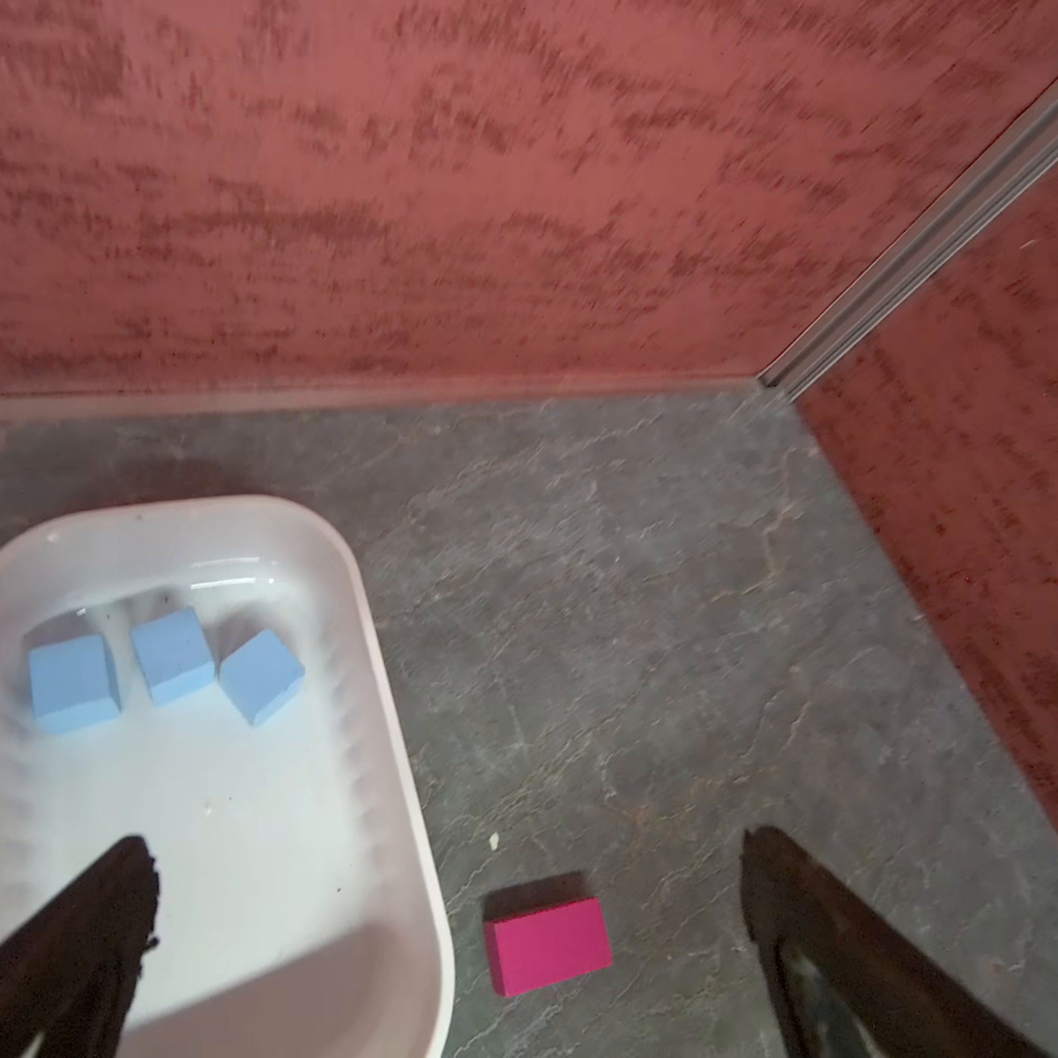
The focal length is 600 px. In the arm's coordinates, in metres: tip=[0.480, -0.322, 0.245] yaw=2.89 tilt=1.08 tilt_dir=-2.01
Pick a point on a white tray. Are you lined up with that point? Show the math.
White tray: pixel (197, 508)
Spot straight below the gripper: (294, 913)
Offset right in the picture ~ -0.075 m
Offset up in the picture ~ 0.153 m
Picture right, in the arm's axes = (cos(yaw), sin(yaw)) = (cos(2.89), sin(2.89)) = (-0.969, 0.249)
Picture up, in the arm's axes = (-sin(yaw), cos(yaw)) = (-0.249, -0.969)
Move = offset right * picture right + offset up * picture up = -0.075 * (-0.969, 0.249) + 0.153 * (-0.249, -0.969) = (0.035, -0.167) m
Target = tip + move = (0.480, -0.322) + (0.035, -0.167) = (0.515, -0.489) m
Distance to move = sqrt(0.035**2 + (-0.167)**2) = 0.171 m
Lined up (within 0.02 m)? 0.171 >= 0.02, so no
